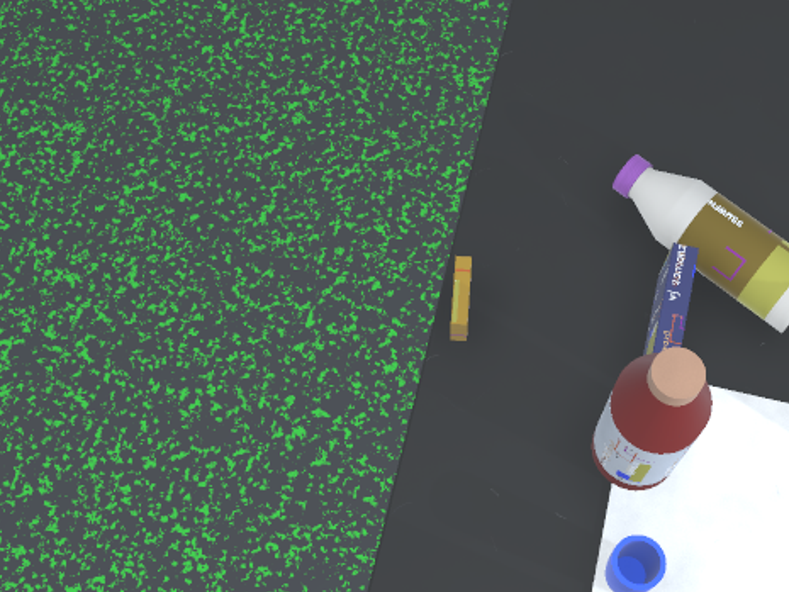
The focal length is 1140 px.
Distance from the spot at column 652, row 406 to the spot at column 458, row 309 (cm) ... 18
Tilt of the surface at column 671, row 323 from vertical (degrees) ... 90
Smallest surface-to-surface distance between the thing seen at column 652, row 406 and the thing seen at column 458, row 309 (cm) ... 11
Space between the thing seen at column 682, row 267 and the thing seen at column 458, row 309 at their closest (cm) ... 12
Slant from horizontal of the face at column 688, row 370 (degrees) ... 0
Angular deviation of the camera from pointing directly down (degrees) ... 23
